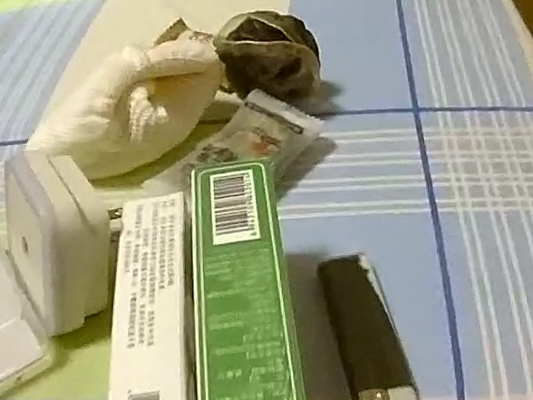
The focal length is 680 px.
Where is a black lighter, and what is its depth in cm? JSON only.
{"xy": [365, 334], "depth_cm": 25.8}
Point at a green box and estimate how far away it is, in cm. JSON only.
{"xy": [246, 309], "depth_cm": 21.1}
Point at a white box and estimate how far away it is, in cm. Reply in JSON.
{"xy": [146, 336], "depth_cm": 23.0}
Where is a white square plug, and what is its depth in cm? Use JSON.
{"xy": [45, 241], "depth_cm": 25.2}
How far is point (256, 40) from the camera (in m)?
0.346
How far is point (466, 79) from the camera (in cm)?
37.1
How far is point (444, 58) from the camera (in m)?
0.387
